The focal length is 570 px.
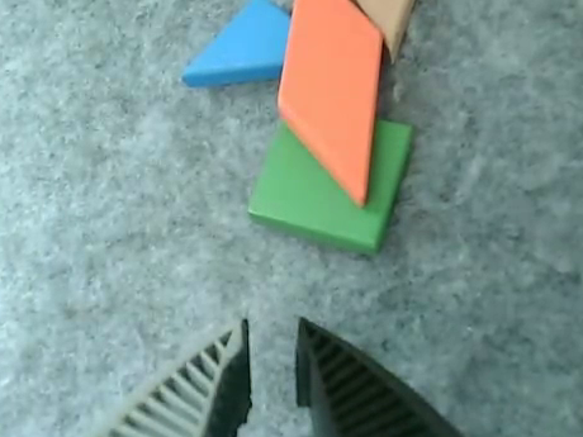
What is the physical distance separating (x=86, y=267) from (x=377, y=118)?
0.086 meters

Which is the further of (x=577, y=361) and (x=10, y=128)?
(x=10, y=128)

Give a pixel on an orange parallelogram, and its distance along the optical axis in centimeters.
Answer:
(331, 75), 14.8 centimeters

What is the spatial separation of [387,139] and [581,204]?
0.047 meters

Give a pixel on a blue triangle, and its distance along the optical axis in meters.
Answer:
[236,47], 0.156 meters

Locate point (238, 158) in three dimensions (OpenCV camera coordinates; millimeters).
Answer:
(-14, -15, 150)

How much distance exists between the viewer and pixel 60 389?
0.151 metres

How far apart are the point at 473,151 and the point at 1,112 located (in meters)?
0.130

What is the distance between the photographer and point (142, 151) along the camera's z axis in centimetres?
15.5

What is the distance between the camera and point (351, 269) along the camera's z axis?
0.474ft

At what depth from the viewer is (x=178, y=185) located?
0.152m

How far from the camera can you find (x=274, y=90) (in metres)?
0.155

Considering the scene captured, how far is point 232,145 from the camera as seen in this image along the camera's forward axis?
0.151 metres

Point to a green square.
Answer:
[308,195]

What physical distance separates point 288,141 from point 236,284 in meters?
0.039

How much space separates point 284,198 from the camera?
14.5cm

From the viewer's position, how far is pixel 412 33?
149 millimetres

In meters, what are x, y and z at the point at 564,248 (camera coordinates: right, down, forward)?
(0.063, 0.007, 0.134)
